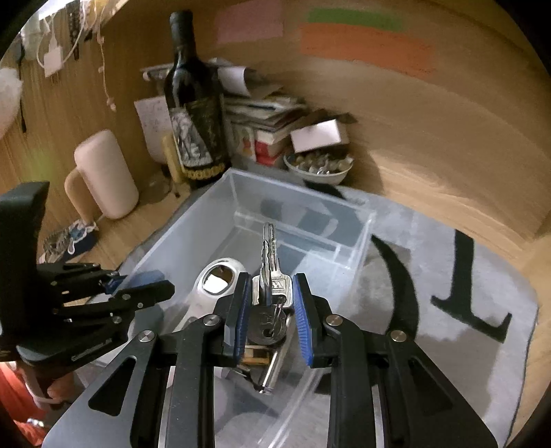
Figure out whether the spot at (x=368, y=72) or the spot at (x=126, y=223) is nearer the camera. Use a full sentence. Comparing the spot at (x=126, y=223) with the spot at (x=368, y=72), the nearer to the camera is the spot at (x=368, y=72).
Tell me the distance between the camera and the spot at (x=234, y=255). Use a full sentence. In camera coordinates, the spot at (x=234, y=255) has a depth of 24.4 cm.
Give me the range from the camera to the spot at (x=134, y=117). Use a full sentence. From the viewpoint of this photo, the spot at (x=134, y=117) is 30.3 cm away.
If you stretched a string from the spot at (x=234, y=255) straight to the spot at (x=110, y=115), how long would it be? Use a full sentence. Taking depth into account, the spot at (x=234, y=255) and the spot at (x=110, y=115) are 33.6 cm apart.
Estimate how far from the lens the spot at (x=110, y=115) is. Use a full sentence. The distance from the camera to the spot at (x=110, y=115) is 25.8 cm.
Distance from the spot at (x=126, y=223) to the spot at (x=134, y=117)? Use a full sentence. The vector from the spot at (x=134, y=117) to the spot at (x=126, y=223) has a length of 20.2 cm.
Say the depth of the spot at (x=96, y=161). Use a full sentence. In this image, the depth of the spot at (x=96, y=161) is roughly 22.9 cm.
